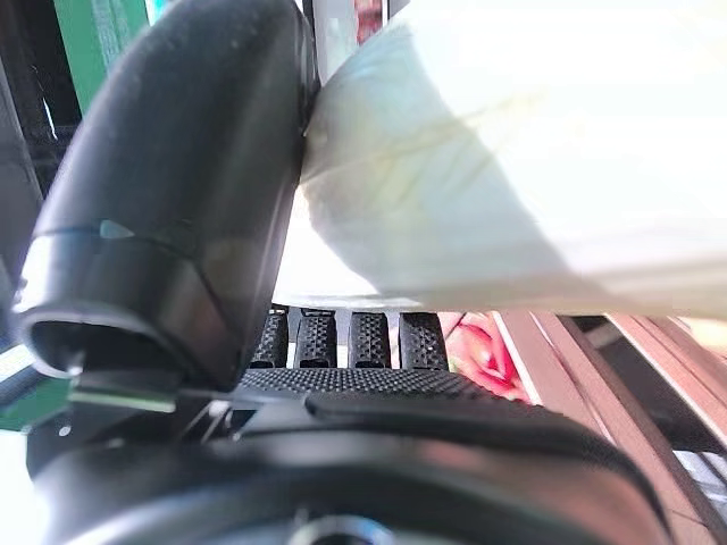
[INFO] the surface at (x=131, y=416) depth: 50 mm
